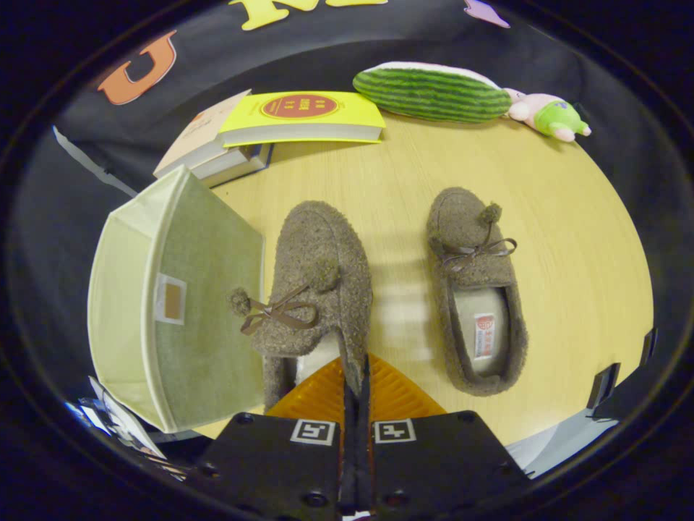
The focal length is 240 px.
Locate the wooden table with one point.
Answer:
(572, 239)

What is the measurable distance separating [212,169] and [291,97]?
0.222 metres

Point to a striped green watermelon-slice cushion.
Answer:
[431,92]

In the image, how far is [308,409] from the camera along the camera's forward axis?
81mm

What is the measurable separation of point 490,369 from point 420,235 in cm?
19.4

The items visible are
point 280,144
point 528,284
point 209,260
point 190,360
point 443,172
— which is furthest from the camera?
point 280,144

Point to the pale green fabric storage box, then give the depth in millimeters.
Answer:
[203, 340], 168 millimeters

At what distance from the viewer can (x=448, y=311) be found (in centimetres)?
18.5

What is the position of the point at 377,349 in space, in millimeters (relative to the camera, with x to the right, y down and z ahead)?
(34, 114, 246)

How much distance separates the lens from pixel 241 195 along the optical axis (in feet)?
1.277

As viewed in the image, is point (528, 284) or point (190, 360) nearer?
point (190, 360)

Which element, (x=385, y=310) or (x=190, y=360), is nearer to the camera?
(x=190, y=360)

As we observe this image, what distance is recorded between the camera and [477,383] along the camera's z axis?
145mm

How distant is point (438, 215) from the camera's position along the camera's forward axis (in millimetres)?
225

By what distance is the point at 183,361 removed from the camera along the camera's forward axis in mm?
135

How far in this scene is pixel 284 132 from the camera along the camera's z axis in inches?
12.32

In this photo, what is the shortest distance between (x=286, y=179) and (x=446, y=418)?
40.9 centimetres

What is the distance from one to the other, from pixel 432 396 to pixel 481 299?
0.140 meters

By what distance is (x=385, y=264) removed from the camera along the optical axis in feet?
0.921

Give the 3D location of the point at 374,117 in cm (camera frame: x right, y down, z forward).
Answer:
(4.5, -28.5, 33.9)
